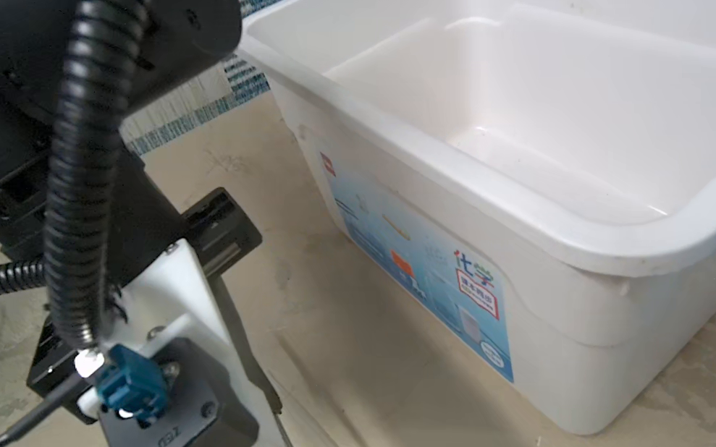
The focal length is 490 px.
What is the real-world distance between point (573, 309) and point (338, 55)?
28.5cm

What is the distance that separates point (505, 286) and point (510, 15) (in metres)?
0.278

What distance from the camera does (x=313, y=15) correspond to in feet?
1.239

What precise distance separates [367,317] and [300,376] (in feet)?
0.206

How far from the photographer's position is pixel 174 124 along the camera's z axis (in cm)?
72.3

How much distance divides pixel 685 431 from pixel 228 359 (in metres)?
0.251

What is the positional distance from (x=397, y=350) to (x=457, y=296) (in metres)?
0.084

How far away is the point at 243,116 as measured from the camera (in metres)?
0.654

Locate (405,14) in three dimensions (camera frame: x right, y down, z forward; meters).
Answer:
(0.042, -0.162, 0.417)

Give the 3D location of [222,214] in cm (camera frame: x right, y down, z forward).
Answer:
(-5.8, -0.3, 21.8)

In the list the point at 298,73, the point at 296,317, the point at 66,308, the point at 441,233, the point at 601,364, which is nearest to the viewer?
the point at 66,308

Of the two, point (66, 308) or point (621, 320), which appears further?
point (621, 320)

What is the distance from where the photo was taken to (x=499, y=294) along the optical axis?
229 millimetres

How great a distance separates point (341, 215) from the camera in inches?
15.74

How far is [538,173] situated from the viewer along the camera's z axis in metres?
0.429

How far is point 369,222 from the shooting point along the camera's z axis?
0.339 meters

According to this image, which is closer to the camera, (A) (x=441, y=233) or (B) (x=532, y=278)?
(B) (x=532, y=278)

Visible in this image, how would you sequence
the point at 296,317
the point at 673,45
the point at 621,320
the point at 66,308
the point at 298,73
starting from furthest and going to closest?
the point at 296,317 → the point at 673,45 → the point at 298,73 → the point at 621,320 → the point at 66,308

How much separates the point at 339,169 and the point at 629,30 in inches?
8.56

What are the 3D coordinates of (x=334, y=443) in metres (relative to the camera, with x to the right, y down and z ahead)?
(-0.014, 0.129, 0.301)

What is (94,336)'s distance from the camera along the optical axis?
119mm

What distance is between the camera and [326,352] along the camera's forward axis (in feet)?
1.158

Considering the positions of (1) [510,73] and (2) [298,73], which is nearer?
(2) [298,73]
